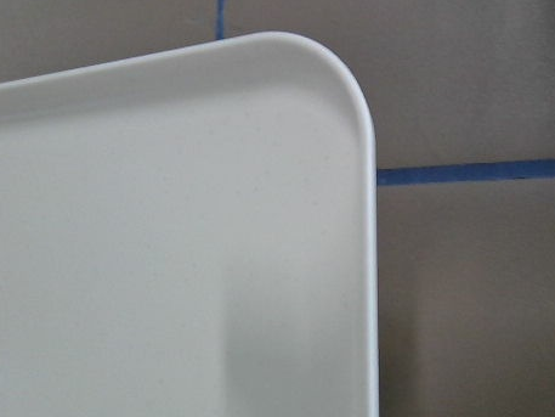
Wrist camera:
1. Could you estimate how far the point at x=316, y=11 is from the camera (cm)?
34.9 cm.
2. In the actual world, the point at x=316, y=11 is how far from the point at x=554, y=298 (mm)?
217 mm.
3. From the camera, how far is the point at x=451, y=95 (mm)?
313 mm.
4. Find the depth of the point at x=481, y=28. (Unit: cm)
31.4 cm.
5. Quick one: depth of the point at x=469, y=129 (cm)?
30.7 cm.
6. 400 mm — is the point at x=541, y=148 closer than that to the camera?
Yes.
